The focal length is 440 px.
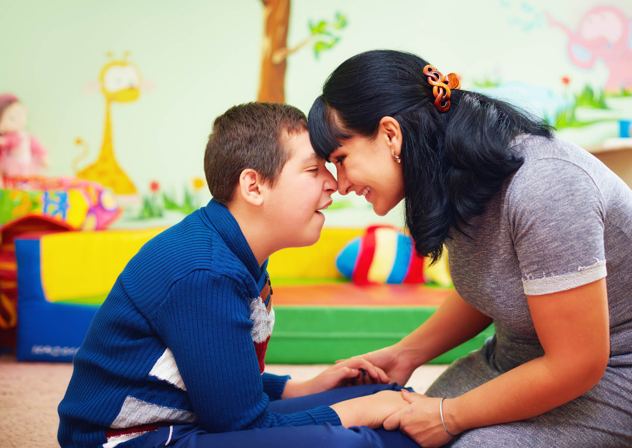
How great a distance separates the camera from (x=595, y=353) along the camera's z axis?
719mm

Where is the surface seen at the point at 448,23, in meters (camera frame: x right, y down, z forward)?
(0.87, -1.32, 2.90)

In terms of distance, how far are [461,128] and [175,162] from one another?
2369 mm

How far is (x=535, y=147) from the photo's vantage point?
80 cm

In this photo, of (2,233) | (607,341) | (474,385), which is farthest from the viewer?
(2,233)

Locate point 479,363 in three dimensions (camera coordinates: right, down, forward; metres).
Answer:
(0.41, 0.35, 1.11)

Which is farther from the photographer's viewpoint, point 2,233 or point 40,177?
point 40,177

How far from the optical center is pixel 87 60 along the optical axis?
2.81m

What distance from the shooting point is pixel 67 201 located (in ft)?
7.45

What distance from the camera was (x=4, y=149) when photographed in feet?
9.01

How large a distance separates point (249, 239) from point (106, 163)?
2246mm

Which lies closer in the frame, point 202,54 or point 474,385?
point 474,385

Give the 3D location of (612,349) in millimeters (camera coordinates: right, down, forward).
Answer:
(571, 241, 849)

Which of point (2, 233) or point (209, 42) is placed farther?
point (209, 42)

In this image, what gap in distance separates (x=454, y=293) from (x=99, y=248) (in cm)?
174

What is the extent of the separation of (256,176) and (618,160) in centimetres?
266

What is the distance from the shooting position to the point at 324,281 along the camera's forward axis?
2.51 m

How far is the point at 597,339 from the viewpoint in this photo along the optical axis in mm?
713

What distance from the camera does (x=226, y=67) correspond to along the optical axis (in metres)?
2.85

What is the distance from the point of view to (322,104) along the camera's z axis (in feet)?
3.11

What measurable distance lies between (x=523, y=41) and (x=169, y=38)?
7.66 ft

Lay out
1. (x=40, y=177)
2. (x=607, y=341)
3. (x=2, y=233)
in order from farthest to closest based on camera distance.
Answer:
(x=40, y=177) > (x=2, y=233) > (x=607, y=341)

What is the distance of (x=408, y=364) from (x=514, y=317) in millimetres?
370
